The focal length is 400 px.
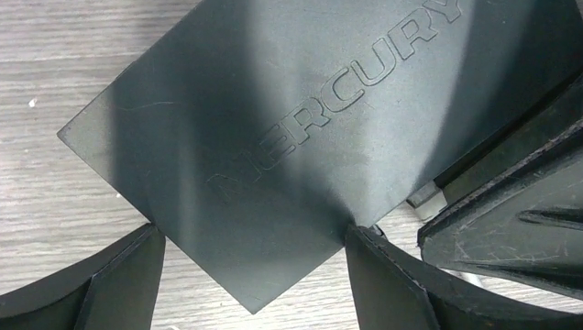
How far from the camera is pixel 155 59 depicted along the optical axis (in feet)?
0.376

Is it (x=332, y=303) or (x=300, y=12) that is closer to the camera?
(x=300, y=12)

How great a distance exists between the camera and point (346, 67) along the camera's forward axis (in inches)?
5.07

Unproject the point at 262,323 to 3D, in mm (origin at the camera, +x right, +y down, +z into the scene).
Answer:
(-14, 77, 189)

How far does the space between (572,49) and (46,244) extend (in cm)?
21.0

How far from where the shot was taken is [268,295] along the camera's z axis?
0.145 m

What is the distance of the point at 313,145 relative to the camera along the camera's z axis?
13.3 centimetres

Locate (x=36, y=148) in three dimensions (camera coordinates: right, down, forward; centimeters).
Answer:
(-9.6, -0.6, 14.2)

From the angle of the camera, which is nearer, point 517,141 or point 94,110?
point 94,110

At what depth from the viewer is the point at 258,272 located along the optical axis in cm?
14.2

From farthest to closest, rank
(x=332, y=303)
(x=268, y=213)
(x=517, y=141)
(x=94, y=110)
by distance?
(x=332, y=303) → (x=517, y=141) → (x=268, y=213) → (x=94, y=110)

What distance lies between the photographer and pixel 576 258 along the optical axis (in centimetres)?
12.9

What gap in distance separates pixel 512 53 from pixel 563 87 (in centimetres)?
2.6

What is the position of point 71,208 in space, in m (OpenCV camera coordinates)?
(-0.088, 0.017, 0.152)

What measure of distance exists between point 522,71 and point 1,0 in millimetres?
177

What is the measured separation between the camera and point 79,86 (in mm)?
139

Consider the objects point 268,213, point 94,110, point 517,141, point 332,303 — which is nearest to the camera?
point 94,110

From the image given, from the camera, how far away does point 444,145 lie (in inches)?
5.67

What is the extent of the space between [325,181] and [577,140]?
0.073m

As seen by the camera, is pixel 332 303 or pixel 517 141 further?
pixel 332 303

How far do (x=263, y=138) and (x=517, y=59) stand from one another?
0.298ft

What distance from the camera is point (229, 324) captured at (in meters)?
0.186

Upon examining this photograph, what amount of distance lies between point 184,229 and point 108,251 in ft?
0.097
